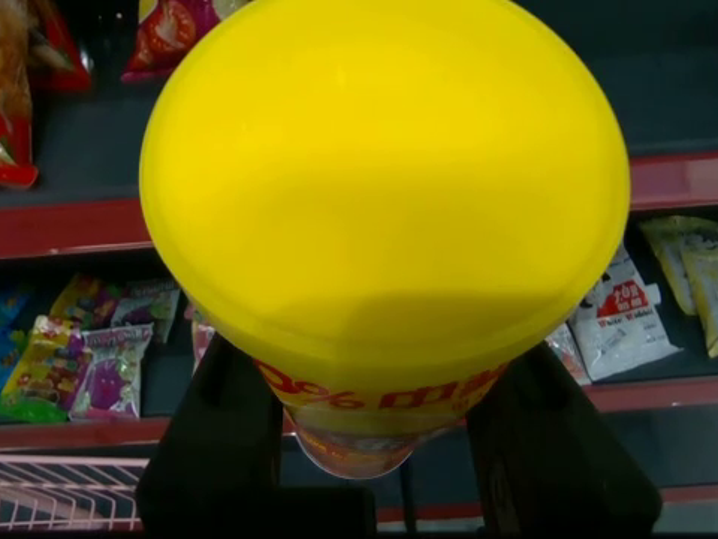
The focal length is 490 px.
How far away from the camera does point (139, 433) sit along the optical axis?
0.667 metres

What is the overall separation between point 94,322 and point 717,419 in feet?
4.056

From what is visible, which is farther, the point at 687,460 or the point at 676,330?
the point at 687,460

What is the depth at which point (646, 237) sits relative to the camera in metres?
0.819

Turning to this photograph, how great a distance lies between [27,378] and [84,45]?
1.600 ft

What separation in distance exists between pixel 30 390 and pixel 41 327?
105 millimetres

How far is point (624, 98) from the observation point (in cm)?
41.7

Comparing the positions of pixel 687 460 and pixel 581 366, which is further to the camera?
pixel 687 460

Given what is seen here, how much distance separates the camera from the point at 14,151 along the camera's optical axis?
1.200ft

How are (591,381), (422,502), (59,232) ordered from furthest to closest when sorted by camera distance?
1. (422,502)
2. (591,381)
3. (59,232)

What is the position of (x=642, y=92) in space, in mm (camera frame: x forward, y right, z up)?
(423, 237, 149)

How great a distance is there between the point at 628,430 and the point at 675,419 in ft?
0.349

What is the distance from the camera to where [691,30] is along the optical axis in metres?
0.485

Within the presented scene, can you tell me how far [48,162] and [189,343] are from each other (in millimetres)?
407

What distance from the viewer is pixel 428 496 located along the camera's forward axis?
0.972 metres

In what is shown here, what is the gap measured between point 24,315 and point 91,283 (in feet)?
0.379

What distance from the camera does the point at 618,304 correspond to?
73.5cm

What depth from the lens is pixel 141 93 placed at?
463 mm

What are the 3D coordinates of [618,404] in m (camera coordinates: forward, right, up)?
(0.698, 0.362, -0.190)

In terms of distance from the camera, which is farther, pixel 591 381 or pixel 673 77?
pixel 591 381

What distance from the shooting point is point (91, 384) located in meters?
0.679

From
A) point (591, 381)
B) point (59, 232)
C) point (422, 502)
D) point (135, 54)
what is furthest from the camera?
point (422, 502)

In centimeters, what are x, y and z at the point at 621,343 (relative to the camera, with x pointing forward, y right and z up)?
(71.4, 37.4, -10.6)
